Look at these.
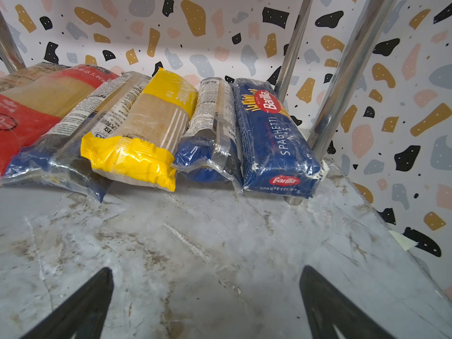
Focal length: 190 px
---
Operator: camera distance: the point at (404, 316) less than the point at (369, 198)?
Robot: yes
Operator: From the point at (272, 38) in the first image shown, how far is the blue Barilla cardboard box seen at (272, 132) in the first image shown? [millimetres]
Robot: 303 millimetres
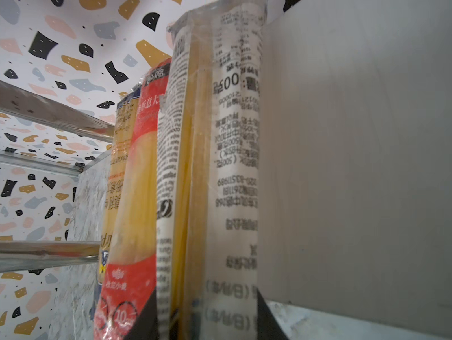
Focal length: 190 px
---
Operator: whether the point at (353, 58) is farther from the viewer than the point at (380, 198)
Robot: yes
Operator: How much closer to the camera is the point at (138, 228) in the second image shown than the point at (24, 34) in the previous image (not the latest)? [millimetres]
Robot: 190 millimetres
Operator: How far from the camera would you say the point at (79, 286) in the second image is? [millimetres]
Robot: 450 millimetres
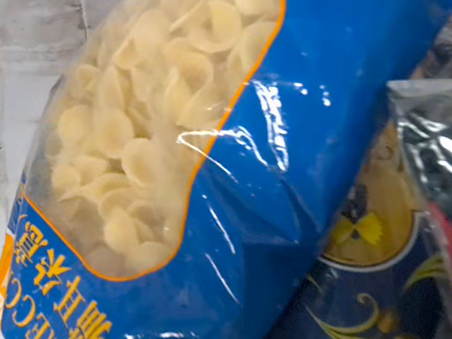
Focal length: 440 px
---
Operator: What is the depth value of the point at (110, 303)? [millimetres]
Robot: 155 millimetres
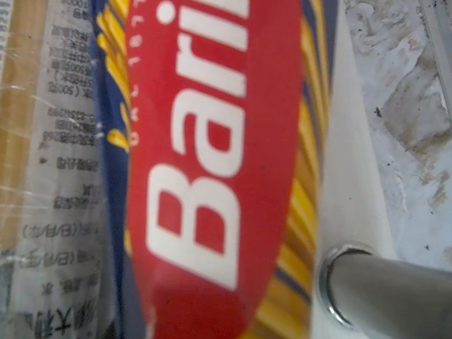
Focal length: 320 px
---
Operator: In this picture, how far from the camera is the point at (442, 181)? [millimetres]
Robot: 219 millimetres
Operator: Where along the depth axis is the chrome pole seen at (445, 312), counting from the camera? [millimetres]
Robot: 81 millimetres
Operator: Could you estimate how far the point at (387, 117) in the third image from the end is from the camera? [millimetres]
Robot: 108 millimetres
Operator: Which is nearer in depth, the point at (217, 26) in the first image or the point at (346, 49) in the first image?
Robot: the point at (346, 49) in the first image
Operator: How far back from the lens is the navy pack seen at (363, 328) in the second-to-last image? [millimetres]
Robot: 161 millimetres
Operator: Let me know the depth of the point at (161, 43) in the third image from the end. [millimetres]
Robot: 277 millimetres
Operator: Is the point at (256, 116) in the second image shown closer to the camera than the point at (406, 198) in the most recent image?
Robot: yes
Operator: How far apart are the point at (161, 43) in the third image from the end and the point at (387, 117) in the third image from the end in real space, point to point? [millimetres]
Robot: 291 millimetres
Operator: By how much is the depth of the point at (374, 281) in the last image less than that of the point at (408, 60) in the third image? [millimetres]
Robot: 33 millimetres
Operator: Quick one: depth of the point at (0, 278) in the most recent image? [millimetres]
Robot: 89 millimetres
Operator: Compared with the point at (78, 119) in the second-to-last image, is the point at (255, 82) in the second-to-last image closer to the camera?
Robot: yes
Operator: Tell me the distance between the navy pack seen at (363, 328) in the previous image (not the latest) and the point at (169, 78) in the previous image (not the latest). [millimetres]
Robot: 107 millimetres
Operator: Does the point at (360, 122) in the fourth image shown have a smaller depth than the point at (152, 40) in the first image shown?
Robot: yes
